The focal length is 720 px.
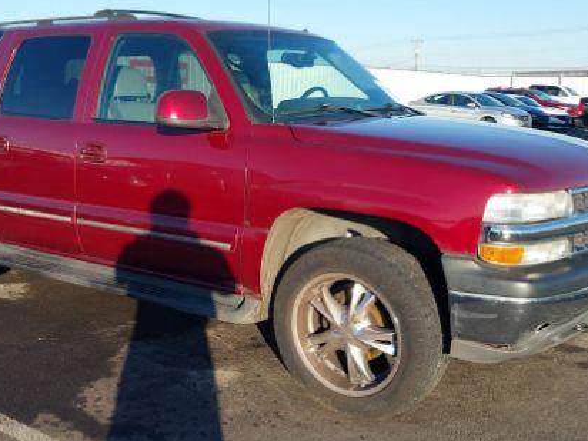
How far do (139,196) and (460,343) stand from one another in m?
1.97

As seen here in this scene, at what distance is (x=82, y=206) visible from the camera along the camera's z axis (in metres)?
4.46

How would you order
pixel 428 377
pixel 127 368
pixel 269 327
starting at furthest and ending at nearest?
pixel 269 327 → pixel 127 368 → pixel 428 377

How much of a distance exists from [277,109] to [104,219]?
1.28 metres

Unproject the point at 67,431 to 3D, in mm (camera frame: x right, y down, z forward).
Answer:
(-1061, 993, 3327)

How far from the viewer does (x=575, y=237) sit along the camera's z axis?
353 centimetres

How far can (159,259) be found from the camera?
419 centimetres

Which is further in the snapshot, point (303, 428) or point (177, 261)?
point (177, 261)

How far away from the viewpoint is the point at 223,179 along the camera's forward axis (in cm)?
385

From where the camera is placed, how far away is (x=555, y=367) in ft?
14.2

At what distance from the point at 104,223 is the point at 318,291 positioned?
1.49 m

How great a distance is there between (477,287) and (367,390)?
0.78 metres

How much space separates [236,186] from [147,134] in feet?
2.32

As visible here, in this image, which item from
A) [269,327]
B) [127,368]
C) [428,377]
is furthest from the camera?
[269,327]

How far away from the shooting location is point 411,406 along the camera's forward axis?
349 centimetres

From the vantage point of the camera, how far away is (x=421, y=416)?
11.9 ft

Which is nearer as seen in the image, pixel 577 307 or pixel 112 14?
pixel 577 307

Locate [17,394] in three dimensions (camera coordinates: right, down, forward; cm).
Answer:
(-145, 92, 370)

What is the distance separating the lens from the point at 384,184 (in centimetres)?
339

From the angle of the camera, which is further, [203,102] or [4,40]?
[4,40]

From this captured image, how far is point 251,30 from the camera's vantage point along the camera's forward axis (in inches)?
178

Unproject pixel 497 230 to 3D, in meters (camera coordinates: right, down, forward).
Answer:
(0.87, 0.04, 3.20)

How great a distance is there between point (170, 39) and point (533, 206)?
2.28 meters
